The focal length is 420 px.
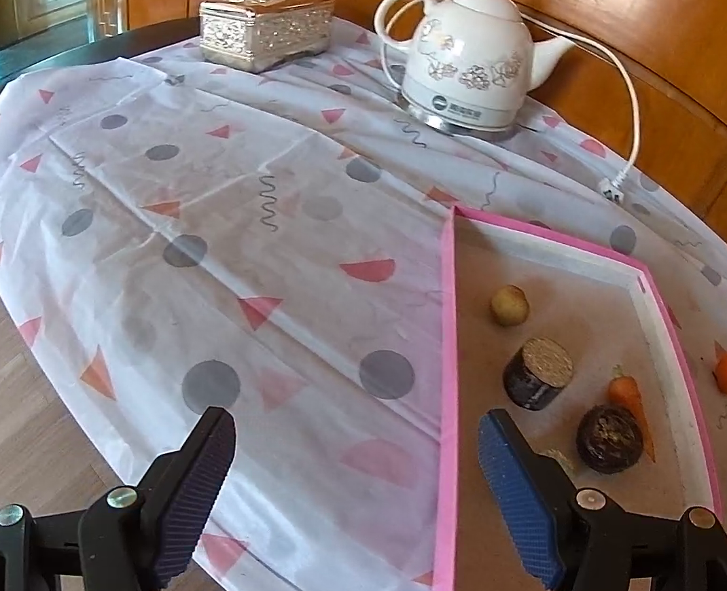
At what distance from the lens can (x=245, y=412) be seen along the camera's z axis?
0.643ft

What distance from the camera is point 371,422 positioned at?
20.4cm

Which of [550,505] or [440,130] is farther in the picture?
[440,130]

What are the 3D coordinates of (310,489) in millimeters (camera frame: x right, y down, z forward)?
(-24, 90, 177)

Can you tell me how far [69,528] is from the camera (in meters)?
0.059

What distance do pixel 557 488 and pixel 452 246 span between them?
0.650 feet

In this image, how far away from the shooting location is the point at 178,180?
30.7 centimetres

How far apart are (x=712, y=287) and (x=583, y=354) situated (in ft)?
0.843

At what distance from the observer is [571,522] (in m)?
0.067

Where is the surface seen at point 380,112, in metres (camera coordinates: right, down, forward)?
(0.019, -0.203, 0.433)

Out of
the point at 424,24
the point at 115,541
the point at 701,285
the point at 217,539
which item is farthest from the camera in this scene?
the point at 424,24

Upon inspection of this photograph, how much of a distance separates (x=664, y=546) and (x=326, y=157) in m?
0.358

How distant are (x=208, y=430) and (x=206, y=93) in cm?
44.5

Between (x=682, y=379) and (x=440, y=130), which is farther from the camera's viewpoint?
(x=440, y=130)

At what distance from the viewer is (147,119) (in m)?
0.372

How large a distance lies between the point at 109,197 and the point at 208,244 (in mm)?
108

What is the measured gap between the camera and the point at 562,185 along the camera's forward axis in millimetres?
382

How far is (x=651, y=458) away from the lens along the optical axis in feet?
0.675

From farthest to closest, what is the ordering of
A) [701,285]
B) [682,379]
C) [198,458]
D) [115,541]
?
[701,285]
[682,379]
[198,458]
[115,541]

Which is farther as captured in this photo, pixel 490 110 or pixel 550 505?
pixel 490 110

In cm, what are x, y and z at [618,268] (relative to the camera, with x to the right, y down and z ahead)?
(21.7, -2.3, 30.7)

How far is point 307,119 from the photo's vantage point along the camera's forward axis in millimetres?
410

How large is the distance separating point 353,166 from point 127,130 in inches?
9.36
